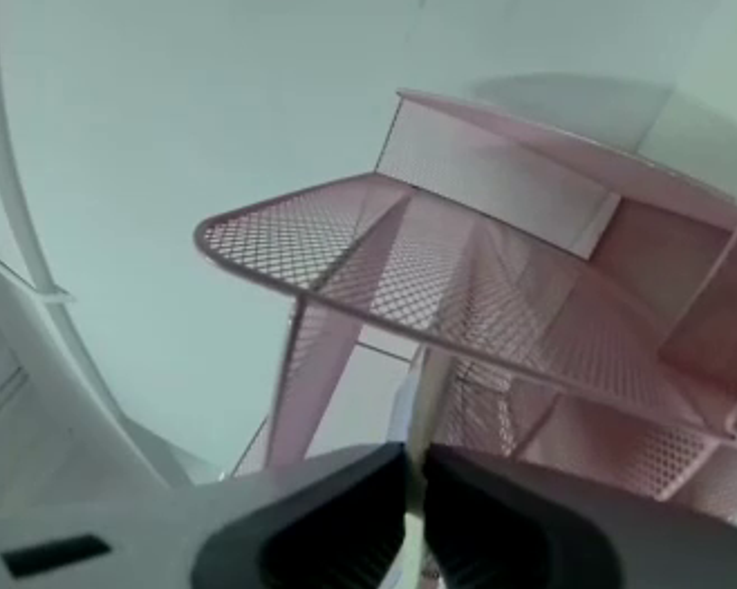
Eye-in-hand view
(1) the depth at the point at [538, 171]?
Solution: approximately 13.6 inches
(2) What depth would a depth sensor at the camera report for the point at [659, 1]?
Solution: approximately 7.8 inches
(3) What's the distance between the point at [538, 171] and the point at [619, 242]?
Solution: approximately 4.9 inches
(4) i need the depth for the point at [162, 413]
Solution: approximately 55.7 inches
